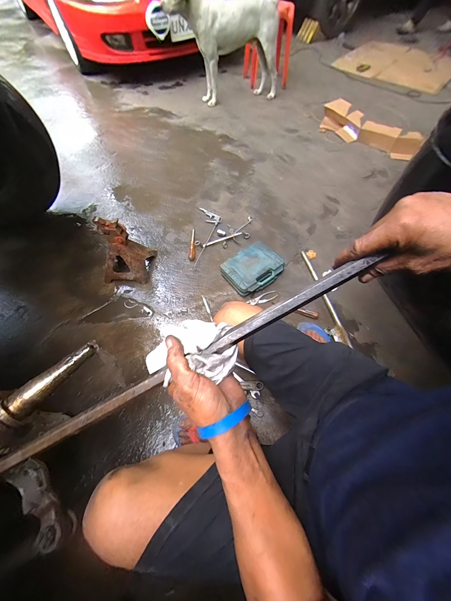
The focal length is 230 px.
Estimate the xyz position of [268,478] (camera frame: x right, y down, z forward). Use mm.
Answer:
(50, 209, 272)

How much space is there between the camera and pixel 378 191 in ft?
3.977

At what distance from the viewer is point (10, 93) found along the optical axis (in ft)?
2.656

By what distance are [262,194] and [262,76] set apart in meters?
1.112

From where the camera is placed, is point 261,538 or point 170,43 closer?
point 261,538

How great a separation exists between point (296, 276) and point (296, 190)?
55.5cm

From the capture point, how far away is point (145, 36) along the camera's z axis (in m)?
1.619

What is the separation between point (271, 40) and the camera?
1.492 meters

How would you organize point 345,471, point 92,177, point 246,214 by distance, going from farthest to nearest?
point 92,177 > point 246,214 > point 345,471

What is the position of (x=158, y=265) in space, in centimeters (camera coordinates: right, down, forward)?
(-30.3, -15.8, 104.4)

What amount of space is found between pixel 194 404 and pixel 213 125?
73.08 inches

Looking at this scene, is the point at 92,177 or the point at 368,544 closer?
the point at 368,544

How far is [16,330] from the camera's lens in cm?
89.8

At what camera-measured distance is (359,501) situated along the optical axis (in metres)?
0.236

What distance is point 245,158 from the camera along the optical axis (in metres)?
1.406

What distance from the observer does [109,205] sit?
47.91 inches

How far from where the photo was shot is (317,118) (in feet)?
5.021

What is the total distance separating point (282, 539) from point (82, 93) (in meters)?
2.848

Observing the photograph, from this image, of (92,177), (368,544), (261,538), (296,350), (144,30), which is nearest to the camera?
(368,544)

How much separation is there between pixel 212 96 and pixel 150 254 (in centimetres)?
145.2

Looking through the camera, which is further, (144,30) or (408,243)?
(144,30)

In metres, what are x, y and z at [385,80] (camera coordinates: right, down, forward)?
(1.183, -1.630, 1.711)

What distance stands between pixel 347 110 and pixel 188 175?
106.0 cm
